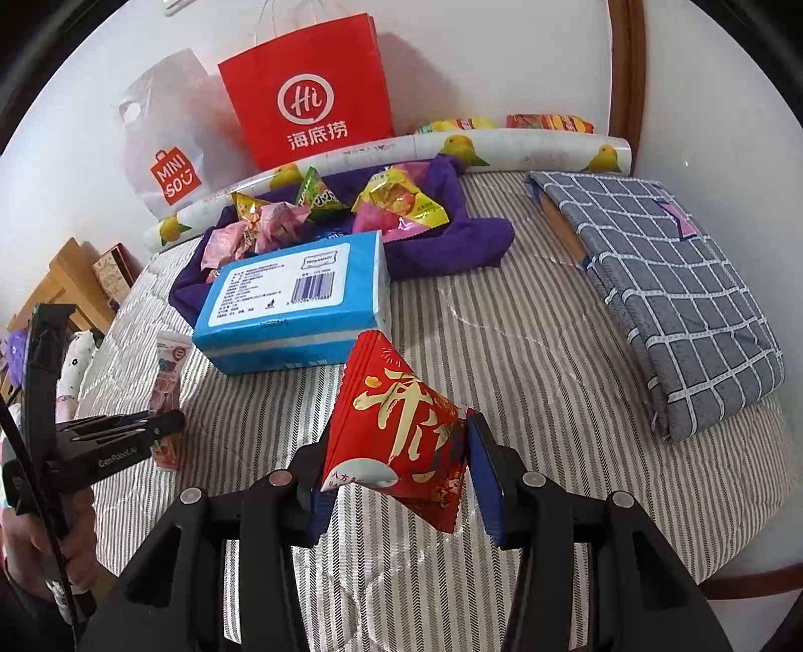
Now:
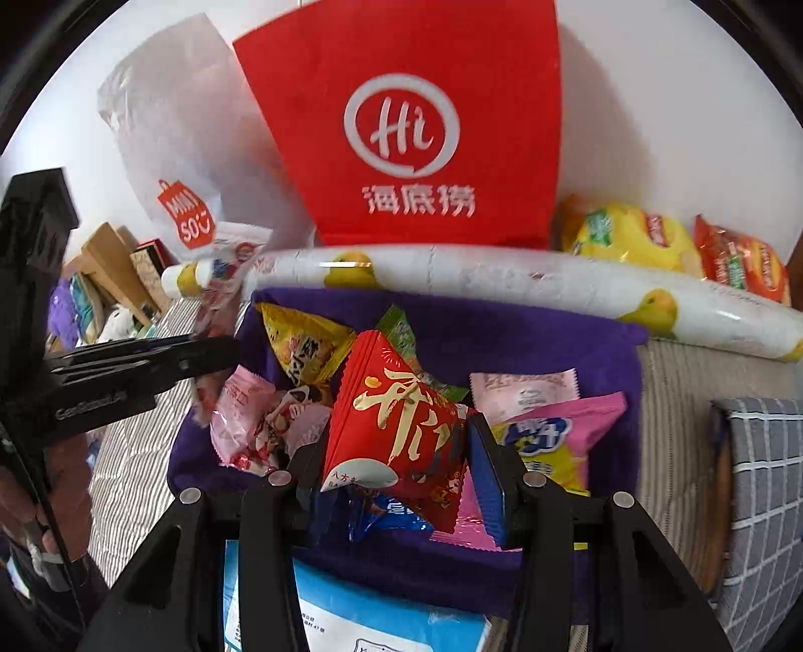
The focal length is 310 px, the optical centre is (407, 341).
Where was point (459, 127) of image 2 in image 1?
[333, 92]
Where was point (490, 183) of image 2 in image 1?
[353, 116]
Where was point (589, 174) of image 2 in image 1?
[421, 111]
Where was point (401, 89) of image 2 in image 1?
[304, 80]
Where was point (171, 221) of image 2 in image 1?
[158, 187]
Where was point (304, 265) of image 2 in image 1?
[257, 180]
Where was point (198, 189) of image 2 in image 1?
[188, 152]
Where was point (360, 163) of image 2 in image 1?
[286, 122]
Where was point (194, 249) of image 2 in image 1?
[175, 202]
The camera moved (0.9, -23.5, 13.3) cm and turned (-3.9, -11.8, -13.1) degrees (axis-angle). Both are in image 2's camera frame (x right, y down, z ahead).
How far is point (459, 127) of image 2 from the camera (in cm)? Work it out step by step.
Match in image 1: (333, 92)
Lens distortion: too large to triangulate
Estimated depth ≈ 16.8 cm
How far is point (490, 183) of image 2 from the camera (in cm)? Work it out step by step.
Match in image 1: (353, 116)
Lens distortion: too large to triangulate
Estimated depth ≈ 20.0 cm
